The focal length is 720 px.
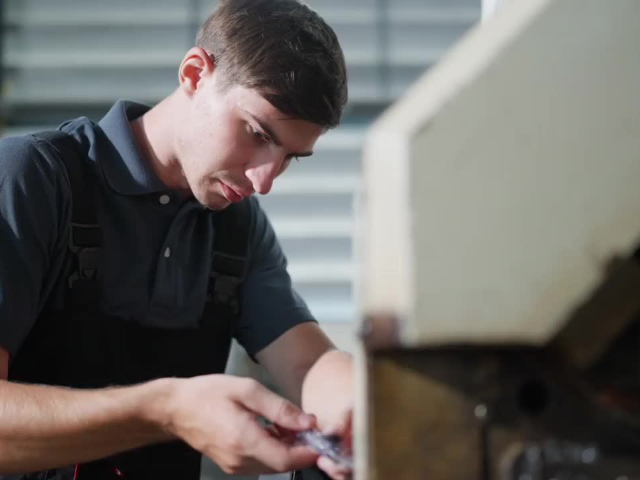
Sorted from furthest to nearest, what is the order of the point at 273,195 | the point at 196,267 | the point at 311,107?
the point at 273,195 → the point at 196,267 → the point at 311,107

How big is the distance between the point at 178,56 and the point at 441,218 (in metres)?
2.33

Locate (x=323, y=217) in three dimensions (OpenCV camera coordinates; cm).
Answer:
(1, -8, 259)

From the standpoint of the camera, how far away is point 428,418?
0.45 metres

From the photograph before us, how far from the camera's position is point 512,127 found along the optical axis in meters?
0.46

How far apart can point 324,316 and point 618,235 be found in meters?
2.06

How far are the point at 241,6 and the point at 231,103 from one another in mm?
179

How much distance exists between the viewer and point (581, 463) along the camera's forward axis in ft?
1.47

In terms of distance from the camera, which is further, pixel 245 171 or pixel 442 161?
pixel 245 171

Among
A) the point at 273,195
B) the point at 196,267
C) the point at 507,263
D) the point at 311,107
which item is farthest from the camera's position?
the point at 273,195

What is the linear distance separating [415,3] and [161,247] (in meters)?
1.82

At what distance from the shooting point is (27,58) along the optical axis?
8.54ft

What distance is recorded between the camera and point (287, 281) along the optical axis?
1375mm

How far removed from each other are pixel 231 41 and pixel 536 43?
0.73 meters

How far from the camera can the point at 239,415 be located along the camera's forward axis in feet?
2.32

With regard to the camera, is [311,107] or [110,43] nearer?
[311,107]

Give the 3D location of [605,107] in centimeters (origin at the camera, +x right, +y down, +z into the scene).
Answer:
(19, -9, 47)

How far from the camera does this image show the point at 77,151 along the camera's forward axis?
1.15m

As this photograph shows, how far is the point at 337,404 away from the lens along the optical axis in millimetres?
1050

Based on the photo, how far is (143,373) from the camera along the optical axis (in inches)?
46.7

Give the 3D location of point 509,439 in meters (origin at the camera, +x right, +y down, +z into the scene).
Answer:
(0.12, 0.13, 0.46)

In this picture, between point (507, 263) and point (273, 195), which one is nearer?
point (507, 263)

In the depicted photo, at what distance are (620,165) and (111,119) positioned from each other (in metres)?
0.97
